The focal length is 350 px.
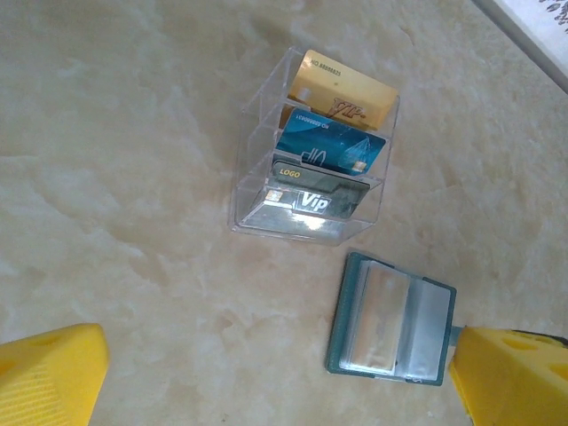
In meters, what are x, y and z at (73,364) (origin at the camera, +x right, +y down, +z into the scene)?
(-0.047, 0.034, 0.080)

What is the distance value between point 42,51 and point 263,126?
140 mm

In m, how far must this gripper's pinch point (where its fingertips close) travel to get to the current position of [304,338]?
0.20

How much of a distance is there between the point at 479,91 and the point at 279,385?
0.43 m

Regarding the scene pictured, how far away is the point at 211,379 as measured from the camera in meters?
0.24

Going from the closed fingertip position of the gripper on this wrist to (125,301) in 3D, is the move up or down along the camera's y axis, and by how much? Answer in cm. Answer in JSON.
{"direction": "down", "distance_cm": 1.9}

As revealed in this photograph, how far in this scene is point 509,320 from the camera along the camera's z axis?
44.6cm

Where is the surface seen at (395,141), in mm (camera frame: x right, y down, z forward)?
(120, -76, 357)

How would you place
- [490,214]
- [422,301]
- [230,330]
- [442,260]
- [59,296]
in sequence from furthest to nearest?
[490,214]
[442,260]
[422,301]
[230,330]
[59,296]

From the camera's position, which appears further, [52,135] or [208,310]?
[208,310]

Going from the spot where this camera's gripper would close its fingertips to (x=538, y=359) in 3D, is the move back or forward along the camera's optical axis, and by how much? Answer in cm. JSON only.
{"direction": "back", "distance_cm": 2.3}

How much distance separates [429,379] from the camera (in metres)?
0.35

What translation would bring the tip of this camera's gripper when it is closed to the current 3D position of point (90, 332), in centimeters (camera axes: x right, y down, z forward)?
(-4.8, -0.5, -0.7)

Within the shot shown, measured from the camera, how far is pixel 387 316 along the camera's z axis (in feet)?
1.04

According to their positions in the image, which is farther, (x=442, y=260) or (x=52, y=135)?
(x=442, y=260)

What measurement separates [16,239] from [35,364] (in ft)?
0.52

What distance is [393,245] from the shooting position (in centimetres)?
34.5

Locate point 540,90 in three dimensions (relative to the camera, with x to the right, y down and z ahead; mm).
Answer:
(410, -196, 539)

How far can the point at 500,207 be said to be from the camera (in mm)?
453

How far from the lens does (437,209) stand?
1.262 feet

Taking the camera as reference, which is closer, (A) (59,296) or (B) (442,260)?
(A) (59,296)

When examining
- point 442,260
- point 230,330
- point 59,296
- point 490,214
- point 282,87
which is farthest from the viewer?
point 490,214

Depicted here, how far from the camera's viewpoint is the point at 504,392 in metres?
0.07

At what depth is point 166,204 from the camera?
0.24 metres

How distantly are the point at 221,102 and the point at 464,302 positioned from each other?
34.5 cm

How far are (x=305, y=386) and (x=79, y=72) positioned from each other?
10.94 inches

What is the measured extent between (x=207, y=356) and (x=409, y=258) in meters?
0.22
